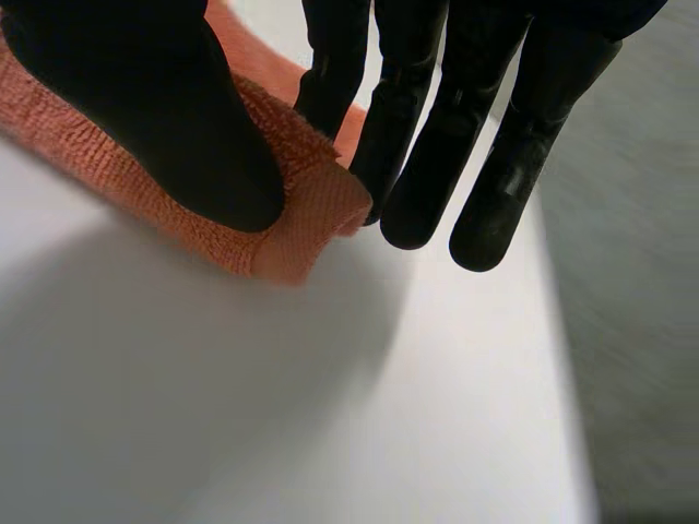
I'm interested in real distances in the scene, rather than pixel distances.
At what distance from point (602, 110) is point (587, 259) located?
0.231 m

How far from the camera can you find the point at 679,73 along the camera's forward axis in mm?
529

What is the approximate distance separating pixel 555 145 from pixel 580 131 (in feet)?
0.117

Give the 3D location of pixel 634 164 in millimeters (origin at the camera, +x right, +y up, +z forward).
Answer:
(402, 131, 594)

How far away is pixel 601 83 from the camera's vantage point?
0.558 meters

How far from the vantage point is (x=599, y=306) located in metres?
0.711

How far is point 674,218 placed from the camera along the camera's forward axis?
1.997 ft

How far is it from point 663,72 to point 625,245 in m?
0.244

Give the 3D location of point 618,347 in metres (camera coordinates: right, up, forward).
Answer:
(0.470, -0.154, 0.733)

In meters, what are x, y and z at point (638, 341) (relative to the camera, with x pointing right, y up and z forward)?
(0.494, -0.140, 0.719)

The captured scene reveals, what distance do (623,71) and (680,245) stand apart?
0.268m

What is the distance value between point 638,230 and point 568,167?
14.4 centimetres

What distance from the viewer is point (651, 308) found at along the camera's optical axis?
2.238 feet

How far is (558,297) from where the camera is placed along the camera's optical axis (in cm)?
72.6

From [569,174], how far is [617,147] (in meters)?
0.067

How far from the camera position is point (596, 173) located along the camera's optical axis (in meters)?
0.615

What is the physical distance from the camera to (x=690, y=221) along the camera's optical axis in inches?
23.71

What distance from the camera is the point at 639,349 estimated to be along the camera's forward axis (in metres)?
0.726
